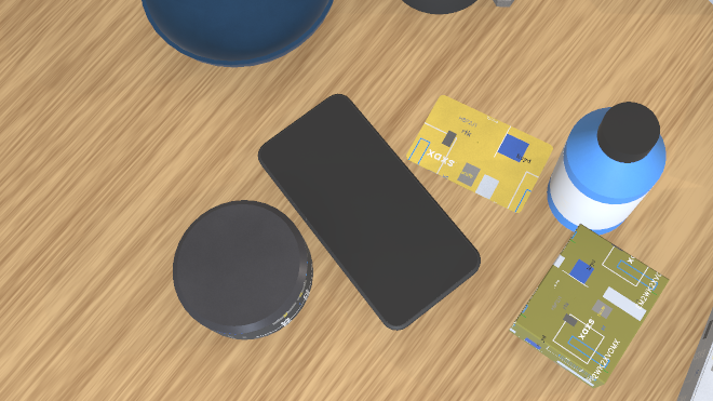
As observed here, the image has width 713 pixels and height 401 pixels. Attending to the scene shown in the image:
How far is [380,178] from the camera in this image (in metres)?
0.536

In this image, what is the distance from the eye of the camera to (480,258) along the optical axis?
0.515 m

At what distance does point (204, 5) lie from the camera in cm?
59.2

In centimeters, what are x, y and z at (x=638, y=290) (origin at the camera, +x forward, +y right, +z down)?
(47.2, 16.7, 5.3)

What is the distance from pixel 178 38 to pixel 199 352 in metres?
0.217

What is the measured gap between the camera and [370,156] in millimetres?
541

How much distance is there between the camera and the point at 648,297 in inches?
18.53

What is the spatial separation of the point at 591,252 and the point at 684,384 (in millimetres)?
99

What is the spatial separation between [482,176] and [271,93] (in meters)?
0.160

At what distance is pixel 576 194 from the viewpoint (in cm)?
46.6

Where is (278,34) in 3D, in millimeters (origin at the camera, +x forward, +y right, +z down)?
(579, -57, -120)

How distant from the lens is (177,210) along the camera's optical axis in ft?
1.804

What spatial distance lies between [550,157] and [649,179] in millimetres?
104

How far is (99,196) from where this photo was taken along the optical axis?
55.8cm
